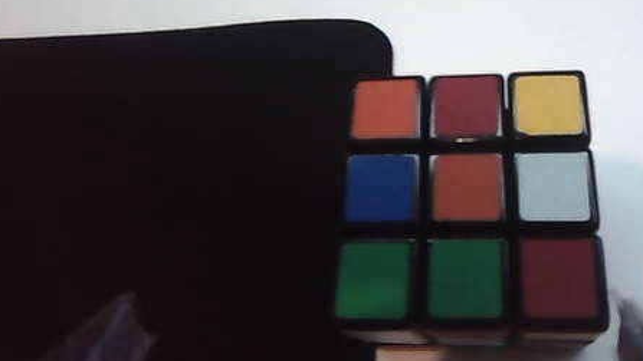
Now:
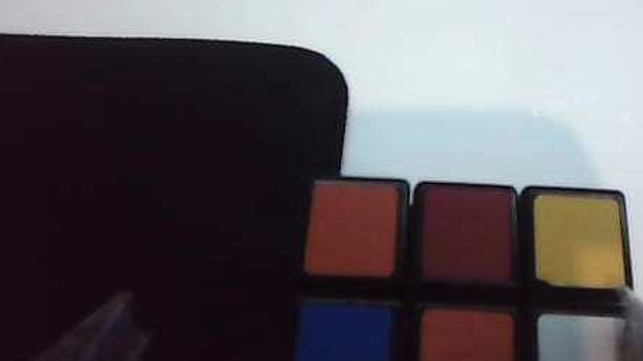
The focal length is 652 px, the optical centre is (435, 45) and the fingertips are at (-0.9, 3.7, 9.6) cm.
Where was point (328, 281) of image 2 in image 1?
[369, 142]
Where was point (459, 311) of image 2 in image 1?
[462, 156]
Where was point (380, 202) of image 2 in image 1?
[403, 91]
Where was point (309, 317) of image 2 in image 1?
[355, 165]
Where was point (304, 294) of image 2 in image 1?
[350, 153]
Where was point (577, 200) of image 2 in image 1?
[547, 78]
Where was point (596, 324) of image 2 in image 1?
[562, 157]
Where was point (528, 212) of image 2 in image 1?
[512, 89]
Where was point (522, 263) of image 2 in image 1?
[508, 122]
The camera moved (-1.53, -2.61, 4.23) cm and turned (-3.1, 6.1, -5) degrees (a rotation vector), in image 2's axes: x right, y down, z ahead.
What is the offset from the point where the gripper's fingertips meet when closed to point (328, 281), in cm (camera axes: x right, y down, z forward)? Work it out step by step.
Same point in image 1: (369, 142)
Lens distortion: small
With the camera's turn undone = (369, 142) rotated by (3.1, -6.1, 5) degrees = (292, 98)
Disparity in y = 98 − 281 = -183 px
Pixels from centre = 98 − 45 = 53 px
Depth = (focal length × move down − pixels from centre × move ahead) ÷ disparity = (652 × (-2.61) − 53 × 4.23) ÷ (-183) = (-1701.72 − 224.19) ÷ (-183) = -1925.91 ÷ (-183) = 10.5 cm
Right of the camera = (x − centre x) × depth ÷ focal length = (328 − 435) × 10.5 ÷ 652 = -1.7 cm
Down from the camera = (y − centre y) × depth ÷ focal length = (281 − 45) × 10.5 ÷ 652 = 3.8 cm
From the fingertips = (right, down, depth) − fingertips = (-1.7, 3.8, 10.5) − (-0.9, 3.7, 9.6) = (-0.8, 0.1, 0.9) cm
Would the fingertips close on that exact spot? maybe
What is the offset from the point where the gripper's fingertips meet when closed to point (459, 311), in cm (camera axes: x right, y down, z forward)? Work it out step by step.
Same point in image 1: (462, 156)
Lens distortion: small
With the camera's turn undone = (462, 156) rotated by (3.1, -6.1, 5) degrees = (384, 119)
Disparity in y = 119 − 311 = -192 px
Pixels from centre = 119 − 45 = 74 px
Depth = (focal length × move down − pixels from centre × move ahead) ÷ disparity = (652 × (-2.61) − 74 × 4.23) ÷ (-192) = (-1701.72 − 313.02) ÷ (-192) = -2014.74 ÷ (-192) = 10.5 cm
Right of the camera = (x − centre x) × depth ÷ focal length = (459 − 435) × 10.5 ÷ 652 = 0.4 cm
Down from the camera = (y − centre y) × depth ÷ focal length = (311 − 45) × 10.5 ÷ 652 = 4.3 cm
From the fingertips = (right, down, depth) − fingertips = (0.4, 4.3, 10.5) − (-0.9, 3.7, 9.6) = (1.3, 0.6, 0.9) cm
Would the fingertips close on that exact spot? maybe
